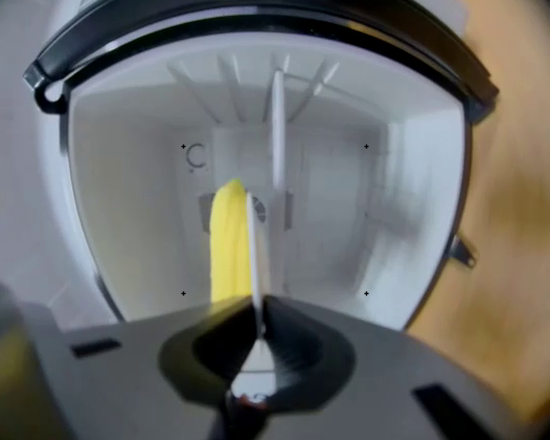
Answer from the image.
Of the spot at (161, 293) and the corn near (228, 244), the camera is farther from the spot at (161, 293).
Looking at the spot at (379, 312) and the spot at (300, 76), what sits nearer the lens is the spot at (300, 76).
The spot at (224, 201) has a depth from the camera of 5 in.
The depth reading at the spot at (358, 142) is 11 in.
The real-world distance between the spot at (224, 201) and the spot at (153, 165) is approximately 7 in.
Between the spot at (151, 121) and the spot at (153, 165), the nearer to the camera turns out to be the spot at (151, 121).
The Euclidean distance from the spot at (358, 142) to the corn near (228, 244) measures 13 in.
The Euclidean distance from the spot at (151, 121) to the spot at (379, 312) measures 19 in.
